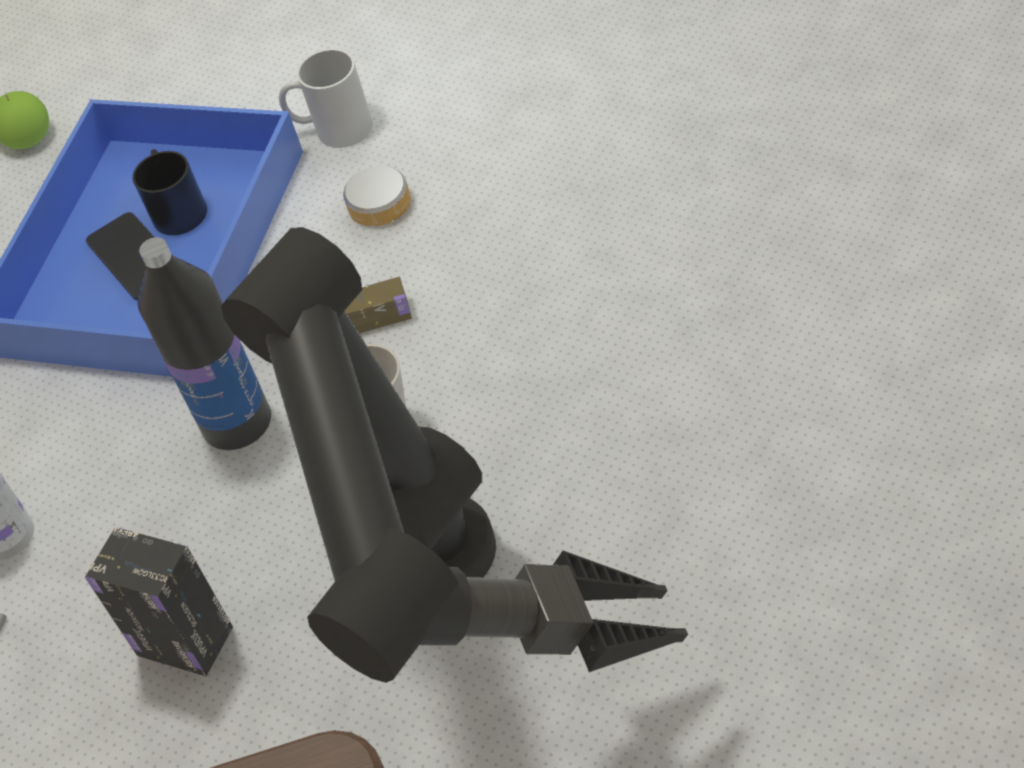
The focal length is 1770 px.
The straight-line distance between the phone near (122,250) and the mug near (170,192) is 11cm.
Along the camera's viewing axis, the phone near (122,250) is 234cm out.
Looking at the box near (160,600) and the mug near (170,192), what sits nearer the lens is the box.
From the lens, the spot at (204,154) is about 245cm away.
